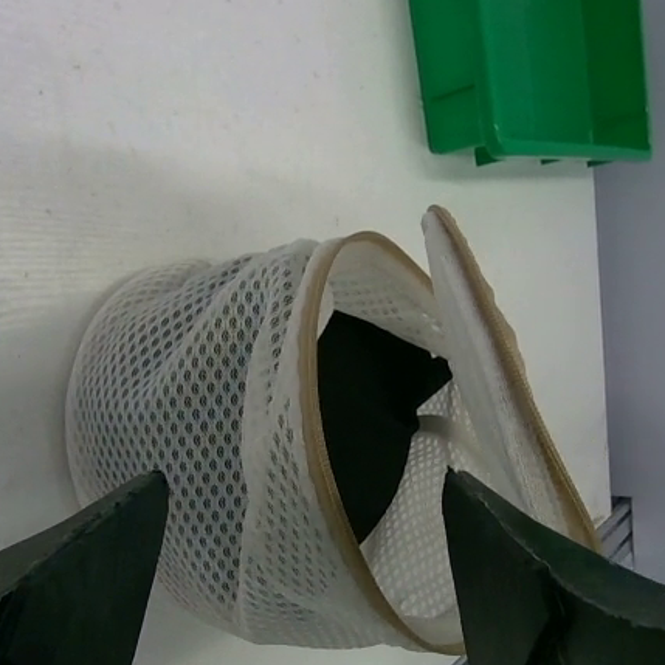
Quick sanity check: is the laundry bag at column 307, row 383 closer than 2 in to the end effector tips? Yes
